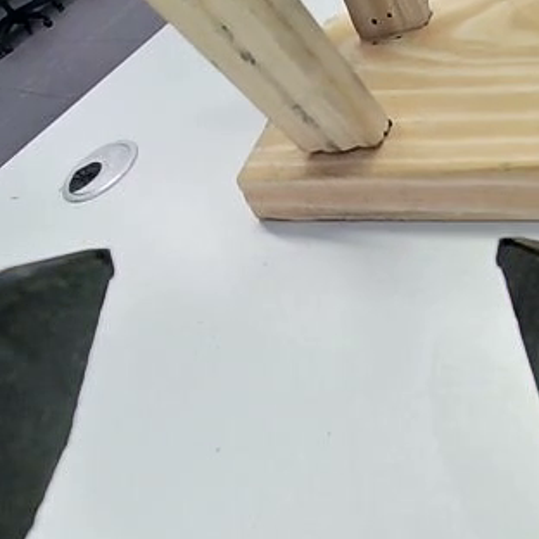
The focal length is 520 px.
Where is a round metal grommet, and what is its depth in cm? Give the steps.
Position in the image: (101, 171)
Endpoints: (64, 197), (135, 146)
Size in pixels = √((135 − 64)² + (197 − 146)²) = 87 px
Physical size ≈ 6.2 cm
Depth = focal length × physical size ÷ size in pixels = 520 × 6.2 ÷ 87 = 37.1 cm
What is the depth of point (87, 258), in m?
0.090
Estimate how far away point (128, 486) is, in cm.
19.9
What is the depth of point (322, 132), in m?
0.214
